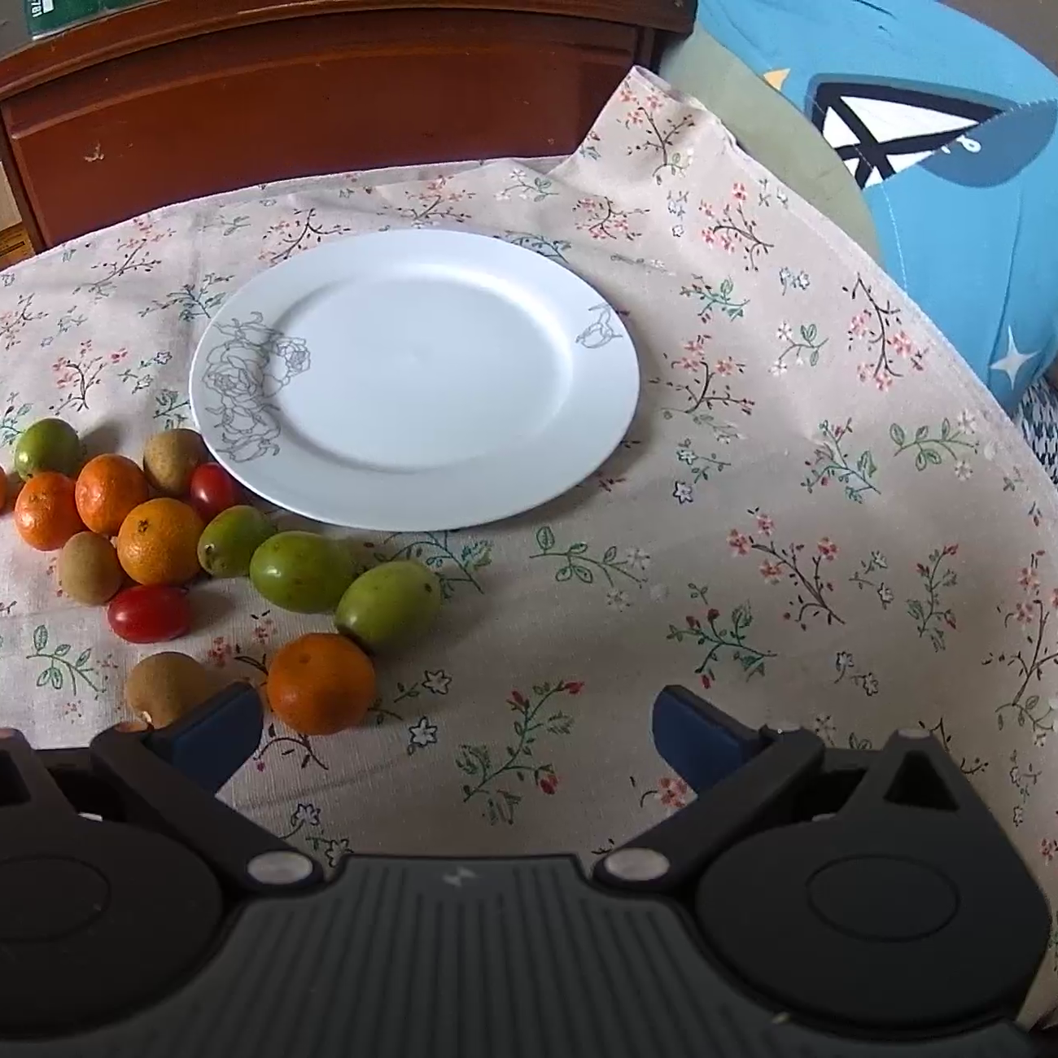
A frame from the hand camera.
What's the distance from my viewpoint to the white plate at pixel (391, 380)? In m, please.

0.269 m.

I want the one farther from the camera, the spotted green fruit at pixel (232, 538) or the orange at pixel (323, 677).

The spotted green fruit.

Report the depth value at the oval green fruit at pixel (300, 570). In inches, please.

7.7 in.

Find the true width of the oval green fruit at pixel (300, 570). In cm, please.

3.4 cm.

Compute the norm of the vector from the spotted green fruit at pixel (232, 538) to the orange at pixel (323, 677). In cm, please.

6.4 cm.

